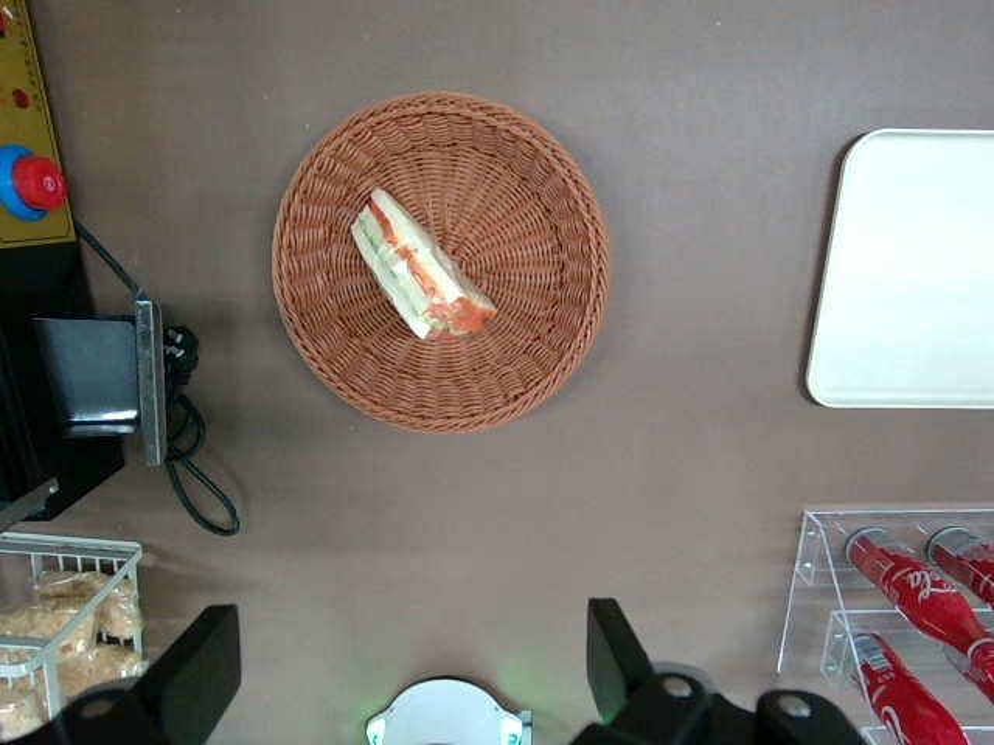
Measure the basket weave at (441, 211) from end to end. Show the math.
Actual size: about 29.1 cm
Opposite edges: (441, 93), (441, 432)
Size in pixels = 432 - 93 = 339 px
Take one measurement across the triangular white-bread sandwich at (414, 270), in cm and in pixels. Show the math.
Actual size: about 5.5 cm
Opposite edges: (388, 295), (438, 249)
Size in pixels = sqrt((438 - 388)^2 + (295 - 249)^2) = 68 px
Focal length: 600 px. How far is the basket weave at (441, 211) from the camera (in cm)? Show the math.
Distance from the camera = focal length * actual size / size in pixels = 600 * 29.1 / 339 = 51.5 cm
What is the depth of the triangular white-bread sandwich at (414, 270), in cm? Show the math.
Distance from the camera = focal length * actual size / size in pixels = 600 * 5.5 / 68 = 48.5 cm
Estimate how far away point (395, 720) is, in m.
0.716
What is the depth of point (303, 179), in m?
0.497
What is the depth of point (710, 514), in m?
0.659
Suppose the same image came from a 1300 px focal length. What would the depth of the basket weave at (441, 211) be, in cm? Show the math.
Distance from the camera = focal length * actual size / size in pixels = 1300 * 29.1 / 339 = 111.6 cm
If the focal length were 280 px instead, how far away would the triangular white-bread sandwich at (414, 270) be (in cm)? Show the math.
Distance from the camera = focal length * actual size / size in pixels = 280 * 5.5 / 68 = 22.6 cm
